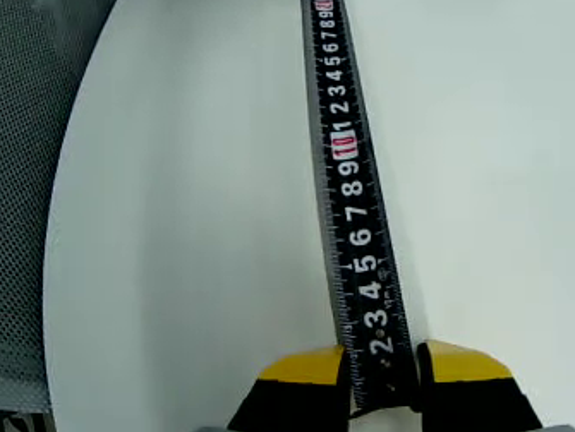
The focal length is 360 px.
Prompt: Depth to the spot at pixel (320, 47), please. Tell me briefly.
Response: Roughly 17.3 cm.

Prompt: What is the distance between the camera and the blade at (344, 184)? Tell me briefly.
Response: The blade at (344, 184) sits about 14.4 cm away.

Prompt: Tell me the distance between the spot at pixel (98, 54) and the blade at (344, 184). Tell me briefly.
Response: About 24.6 cm, straight-line.

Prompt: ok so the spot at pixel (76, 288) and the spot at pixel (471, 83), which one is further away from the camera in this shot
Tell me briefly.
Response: That would be the spot at pixel (76, 288).

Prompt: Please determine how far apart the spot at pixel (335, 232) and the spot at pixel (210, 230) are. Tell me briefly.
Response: Around 6.1 cm, point to point.

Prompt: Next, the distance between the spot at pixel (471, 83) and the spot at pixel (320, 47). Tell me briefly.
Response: approx 8.0 cm

